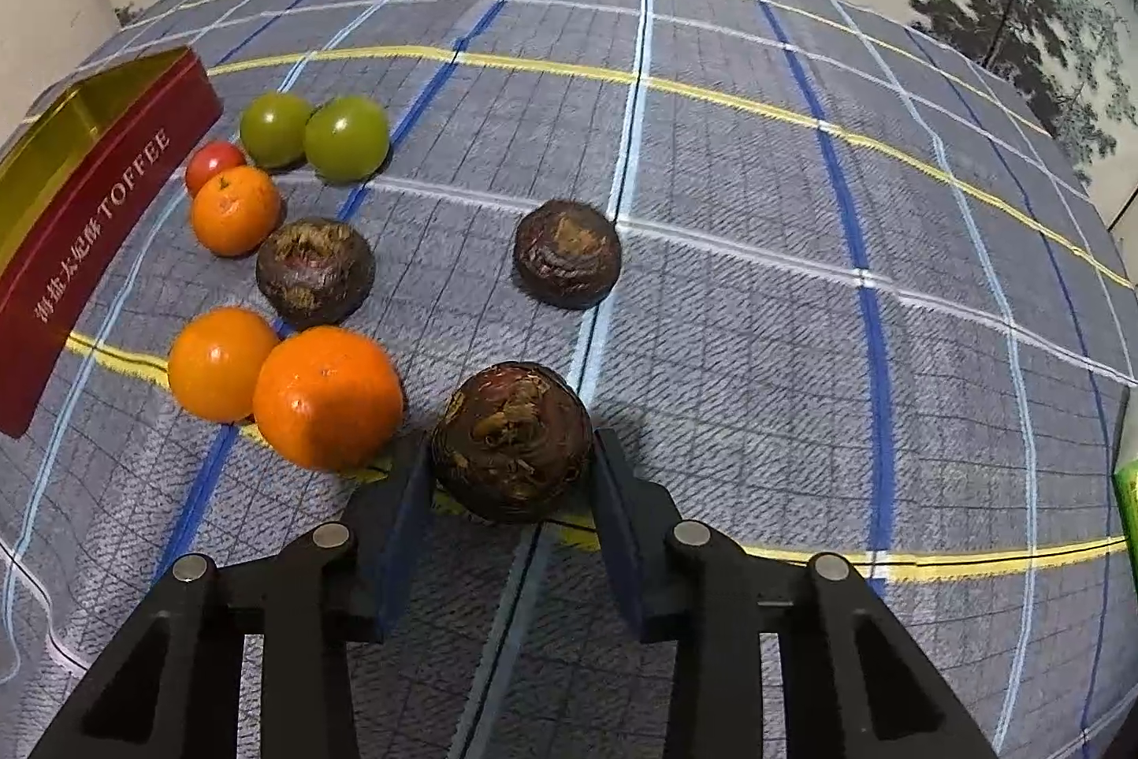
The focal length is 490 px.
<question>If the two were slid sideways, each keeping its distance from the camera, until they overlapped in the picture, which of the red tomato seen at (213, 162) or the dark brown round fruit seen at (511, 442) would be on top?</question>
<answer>The dark brown round fruit</answer>
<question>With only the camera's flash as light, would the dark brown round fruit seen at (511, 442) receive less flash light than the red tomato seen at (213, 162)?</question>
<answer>No</answer>
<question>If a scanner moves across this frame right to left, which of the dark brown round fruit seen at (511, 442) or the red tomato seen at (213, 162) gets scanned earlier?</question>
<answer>The dark brown round fruit</answer>
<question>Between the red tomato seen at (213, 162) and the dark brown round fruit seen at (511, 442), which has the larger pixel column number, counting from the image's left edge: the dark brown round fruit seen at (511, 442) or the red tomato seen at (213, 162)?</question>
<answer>The dark brown round fruit</answer>
